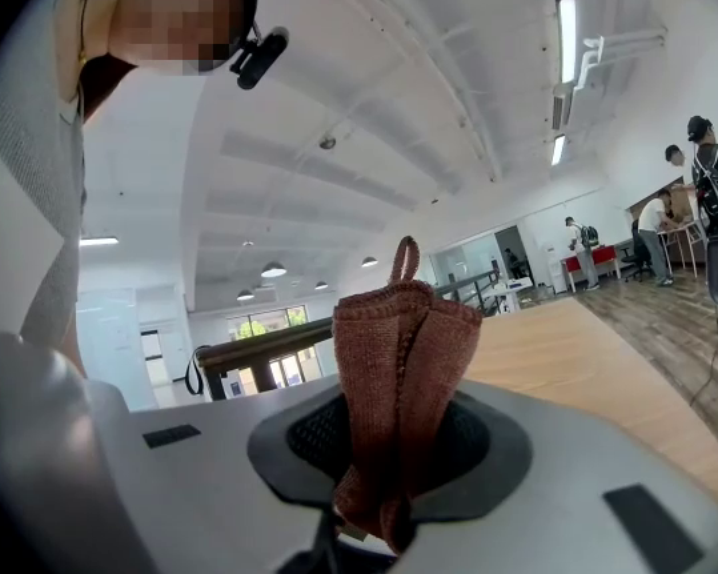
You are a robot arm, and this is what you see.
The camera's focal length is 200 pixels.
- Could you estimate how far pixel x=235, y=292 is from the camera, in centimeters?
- It's about 782.8 cm away.
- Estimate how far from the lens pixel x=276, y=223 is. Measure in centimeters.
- Roughly 516.9 cm from the viewpoint.
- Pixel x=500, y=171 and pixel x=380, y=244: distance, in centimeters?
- About 490.4 cm apart.
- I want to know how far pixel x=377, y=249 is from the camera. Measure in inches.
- About 311.2 in from the camera.
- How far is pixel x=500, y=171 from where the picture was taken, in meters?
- Estimated at 4.176 m.
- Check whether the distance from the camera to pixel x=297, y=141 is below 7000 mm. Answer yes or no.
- yes
